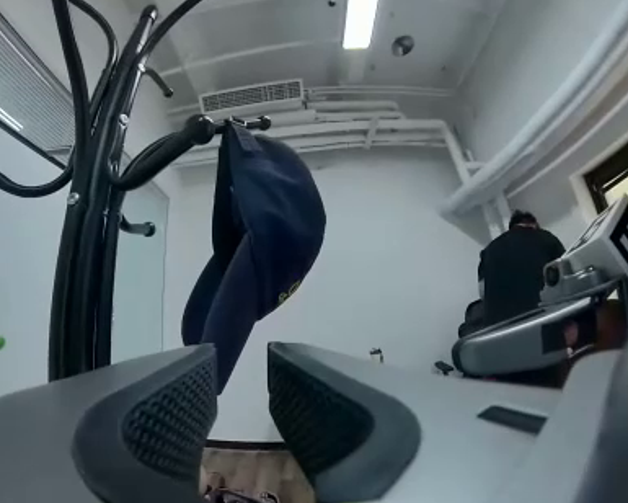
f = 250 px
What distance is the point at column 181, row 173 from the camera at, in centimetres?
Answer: Its depth is about 236.1 cm.
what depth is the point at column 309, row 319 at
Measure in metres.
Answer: Maybe 2.122 m.
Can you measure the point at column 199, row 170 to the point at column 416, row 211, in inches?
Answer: I get 93.1 in.
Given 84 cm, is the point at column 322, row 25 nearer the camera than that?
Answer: nope
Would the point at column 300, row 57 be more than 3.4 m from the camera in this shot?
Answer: nope
